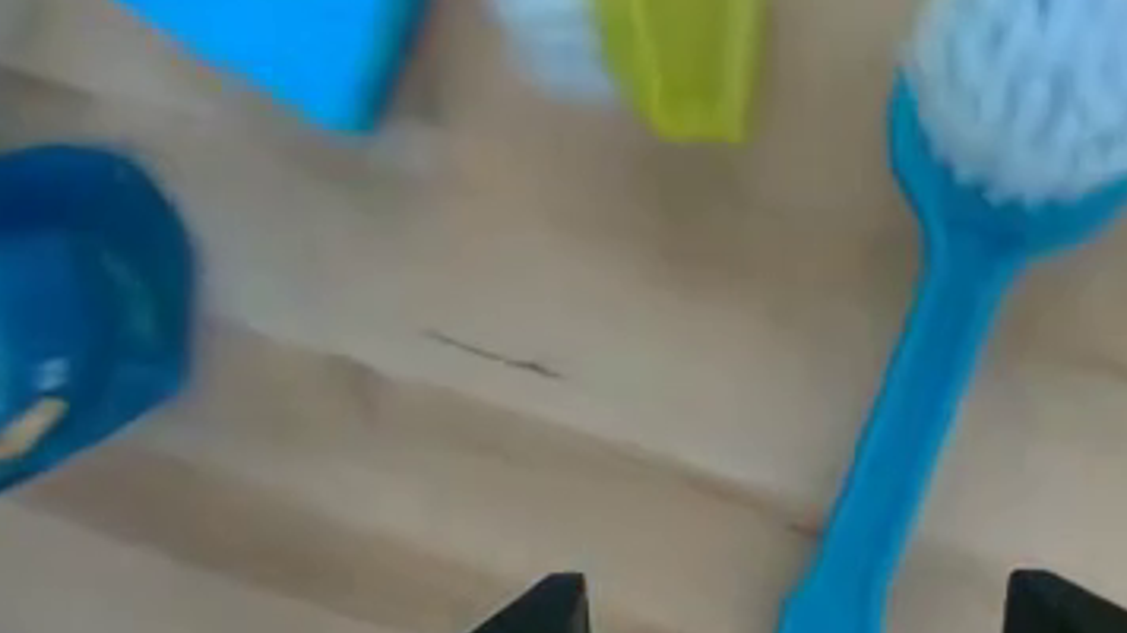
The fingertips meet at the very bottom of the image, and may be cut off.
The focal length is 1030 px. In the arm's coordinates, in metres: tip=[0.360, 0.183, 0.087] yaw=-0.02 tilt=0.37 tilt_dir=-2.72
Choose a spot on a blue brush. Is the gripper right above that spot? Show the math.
Blue brush: pixel (935, 365)
Where the gripper would land: (943, 335)
Error right in the image ≈ -0.001 m
Error up in the image ≈ -0.006 m
Image right, in the arm's axes = (cos(yaw), sin(yaw)) = (cos(-0.02), sin(-0.02)) = (1.000, -0.020)
Image up, in the arm's axes = (-sin(yaw), cos(yaw)) = (0.020, 1.000)
Move = error right × image right + error up × image up = -0.001 × (1.000, -0.020) + (-0.006) × (0.020, 1.000) = (-0.001, -0.006) m
Target = tip + move = (0.360, 0.183) + (-0.001, -0.006) = (0.359, 0.177) m
Distance to move = √((-0.001)² + (-0.006)²) = 0.006 m
Lined up (within 0.02 m)? 0.006 < 0.02, so yes
